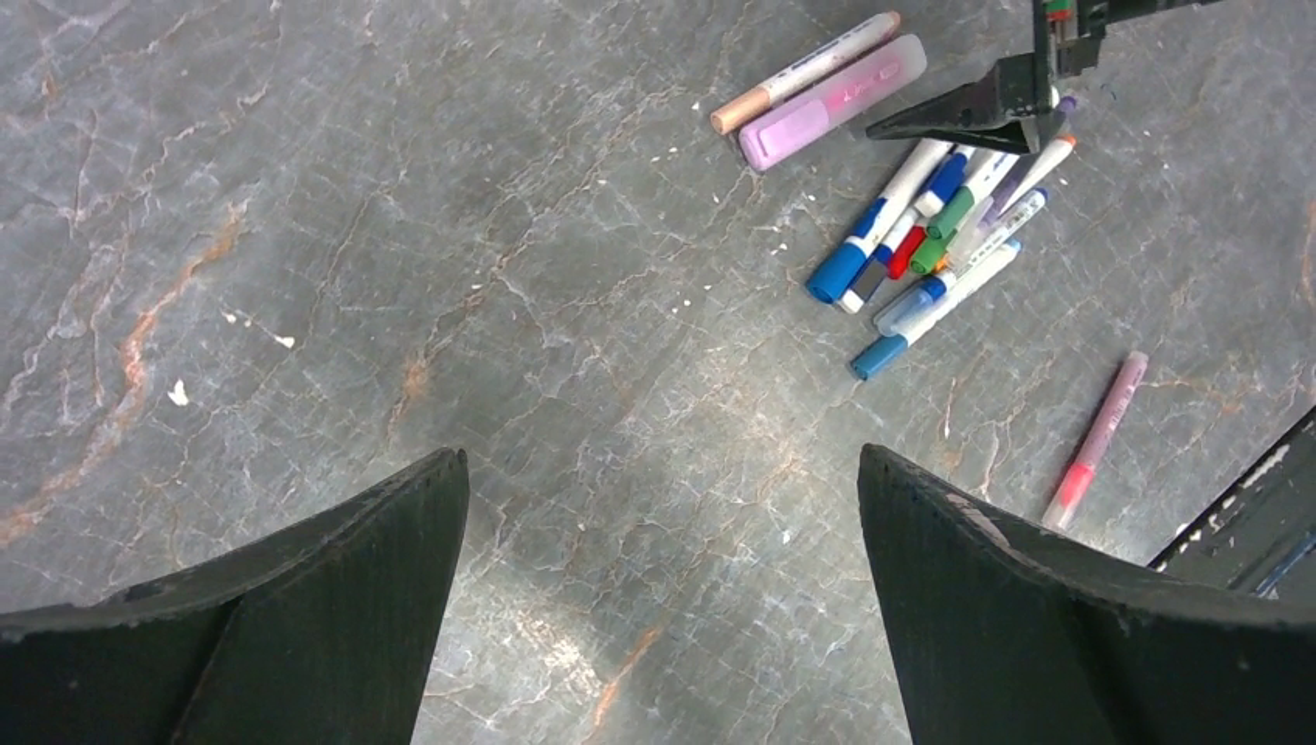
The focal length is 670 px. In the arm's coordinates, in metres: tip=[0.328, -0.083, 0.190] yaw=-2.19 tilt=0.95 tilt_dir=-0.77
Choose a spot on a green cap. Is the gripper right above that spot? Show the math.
Green cap: pixel (956, 208)
Spot straight below the gripper: (587, 431)
Error right in the image ≈ 0.193 m
Error up in the image ≈ 0.115 m
Image right, in the arm's axes = (cos(yaw), sin(yaw)) = (cos(-2.19), sin(-2.19)) = (-0.580, -0.814)
Image up, in the arm's axes = (-sin(yaw), cos(yaw)) = (0.814, -0.580)
Move = error right × image right + error up × image up = 0.193 × (-0.580, -0.814) + 0.115 × (0.814, -0.580) = (-0.018, -0.224) m
New position = tip + move = (0.328, -0.083) + (-0.018, -0.224) = (0.310, -0.307) m
Distance to move = √((-0.018)² + (-0.224)²) = 0.225 m
Lined up (within 0.02 m)? 0.225 ≥ 0.02, so no
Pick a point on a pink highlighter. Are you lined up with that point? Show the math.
Pink highlighter: pixel (829, 104)
Spot straight below the gripper: (587, 431)
Error right in the image ≈ 0.121 m
Error up in the image ≈ 0.165 m
Image right, in the arm's axes = (cos(yaw), sin(yaw)) = (cos(-2.19), sin(-2.19)) = (-0.580, -0.814)
Image up, in the arm's axes = (-sin(yaw), cos(yaw)) = (0.814, -0.580)
Move = error right × image right + error up × image up = 0.121 × (-0.580, -0.814) + 0.165 × (0.814, -0.580) = (0.064, -0.194) m
New position = tip + move = (0.328, -0.083) + (0.064, -0.194) = (0.392, -0.277) m
Distance to move = √(0.064² + (-0.194)²) = 0.204 m
Lined up (within 0.02 m)? 0.204 ≥ 0.02, so no
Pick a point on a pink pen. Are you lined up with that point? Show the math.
Pink pen: pixel (1080, 472)
Spot straight below the gripper: (587, 431)
Error right in the image ≈ 0.284 m
Error up in the image ≈ -0.027 m
Image right, in the arm's axes = (cos(yaw), sin(yaw)) = (cos(-2.19), sin(-2.19)) = (-0.580, -0.814)
Image up, in the arm's axes = (-sin(yaw), cos(yaw)) = (0.814, -0.580)
Move = error right × image right + error up × image up = 0.284 × (-0.580, -0.814) + (-0.027) × (0.814, -0.580) = (-0.187, -0.216) m
New position = tip + move = (0.328, -0.083) + (-0.187, -0.216) = (0.141, -0.299) m
Distance to move = √((-0.187)² + (-0.216)²) = 0.286 m
Lined up (within 0.02 m)? 0.286 ≥ 0.02, so no
